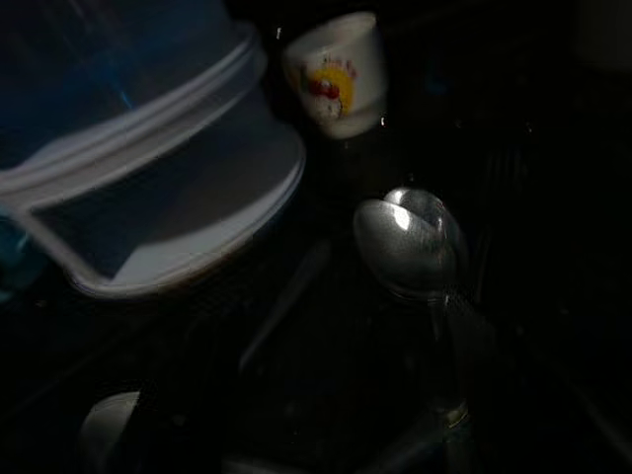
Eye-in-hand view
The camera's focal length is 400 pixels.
the point at (270, 403) depth (inches): 8.6
which farther the point at (316, 96) or the point at (169, 345): point at (316, 96)
sensor-to-point at (249, 42) distance (inches): 11.5
